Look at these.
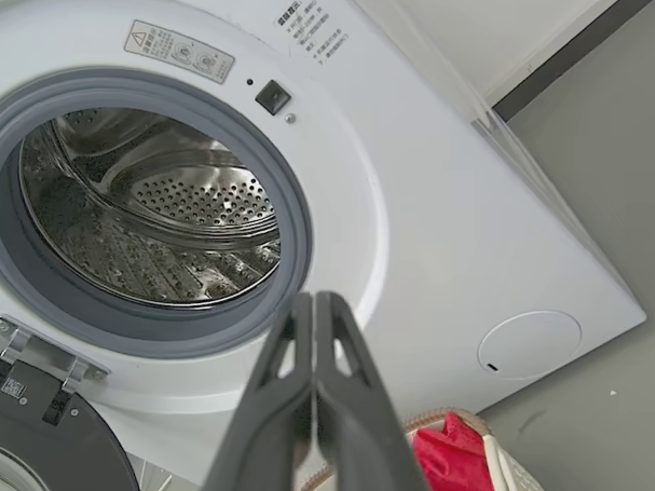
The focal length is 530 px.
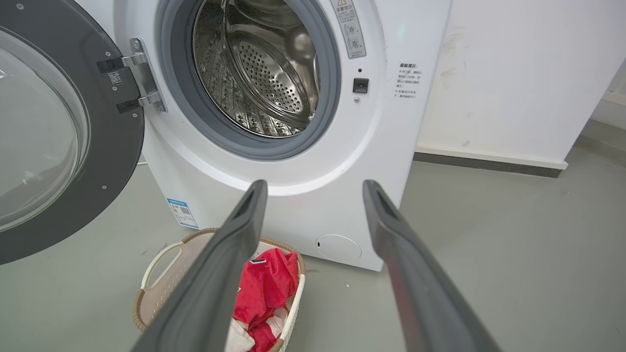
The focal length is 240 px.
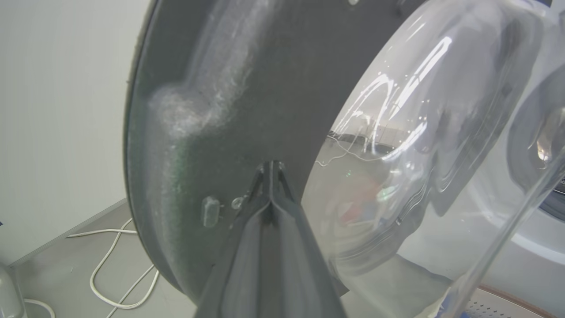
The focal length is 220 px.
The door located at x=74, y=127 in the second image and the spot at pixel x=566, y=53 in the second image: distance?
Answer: 125.4 centimetres
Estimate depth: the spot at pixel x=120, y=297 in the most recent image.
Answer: 52.5 centimetres
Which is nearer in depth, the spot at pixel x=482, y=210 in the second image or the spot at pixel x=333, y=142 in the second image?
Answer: The spot at pixel x=333, y=142 in the second image
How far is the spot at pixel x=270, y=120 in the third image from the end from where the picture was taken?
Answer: 45.6 centimetres
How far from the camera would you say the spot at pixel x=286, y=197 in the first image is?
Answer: 49.7 centimetres
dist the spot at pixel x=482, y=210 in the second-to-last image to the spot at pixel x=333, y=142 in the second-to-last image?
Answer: 66.6 centimetres
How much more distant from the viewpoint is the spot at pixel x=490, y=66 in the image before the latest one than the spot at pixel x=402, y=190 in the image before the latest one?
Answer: 34.3 centimetres
